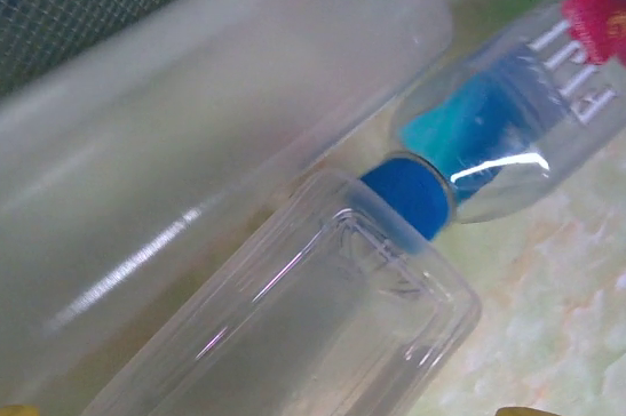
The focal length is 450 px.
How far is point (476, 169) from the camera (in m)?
0.14
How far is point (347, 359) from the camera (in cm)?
16.3
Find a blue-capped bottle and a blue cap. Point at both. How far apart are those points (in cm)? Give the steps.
Blue-capped bottle: pixel (492, 133), depth ≈ 13.6 cm
Blue cap: pixel (411, 186), depth ≈ 13.2 cm
Gap across the image ≈ 3.2 cm
Depth gap = 13.6 - 13.2 = 0.4 cm
Straight-line distance = √(gap across the image² + depth gap²) = √(3.2² + 0.4²) = 3.2 cm
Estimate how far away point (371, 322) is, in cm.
16.9
